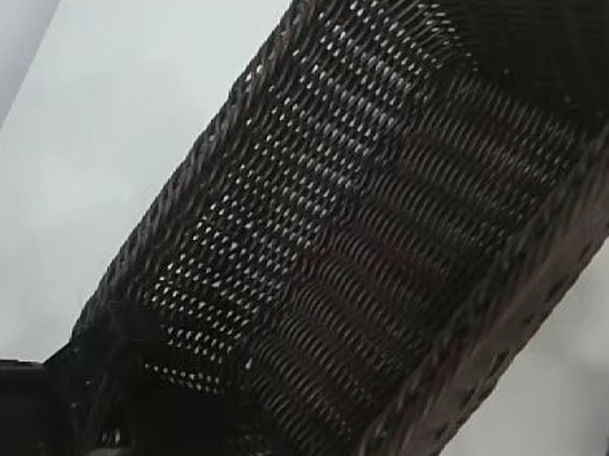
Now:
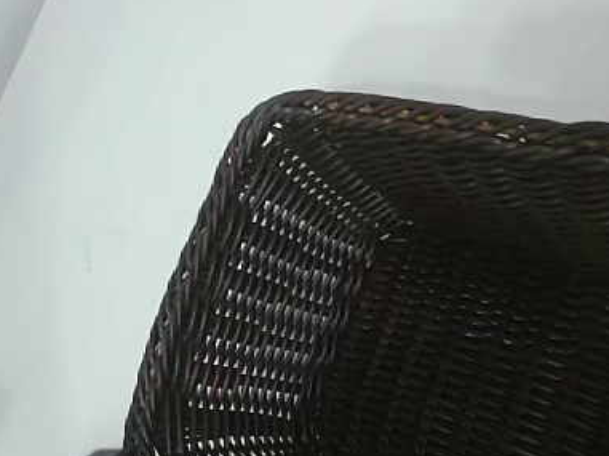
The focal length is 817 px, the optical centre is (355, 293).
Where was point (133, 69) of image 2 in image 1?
[124, 108]
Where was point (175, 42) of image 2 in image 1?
[165, 81]
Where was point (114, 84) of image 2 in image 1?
[105, 122]
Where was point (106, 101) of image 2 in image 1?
[97, 140]
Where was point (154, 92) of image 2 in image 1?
[144, 130]
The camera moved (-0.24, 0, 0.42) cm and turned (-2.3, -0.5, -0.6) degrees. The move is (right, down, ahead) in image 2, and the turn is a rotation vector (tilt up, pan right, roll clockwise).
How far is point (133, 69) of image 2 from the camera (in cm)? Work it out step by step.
In image 1: (124, 108)
Lens distortion: small
With the camera's turn undone = (124, 108) rotated by (2.3, 0.5, 0.6) degrees = (132, 71)
Parallax in y = 71 - 69 = 2 px, too small to triangulate
Depth by eye ≈ 60.2 cm
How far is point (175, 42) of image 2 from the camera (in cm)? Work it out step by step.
In image 1: (165, 81)
Lens distortion: small
With the camera's turn undone = (165, 81) rotated by (2.3, 0.5, 0.6) degrees = (173, 44)
Parallax in x = 173 - 175 = -2 px, too small to triangulate
Depth by eye ≈ 58.6 cm
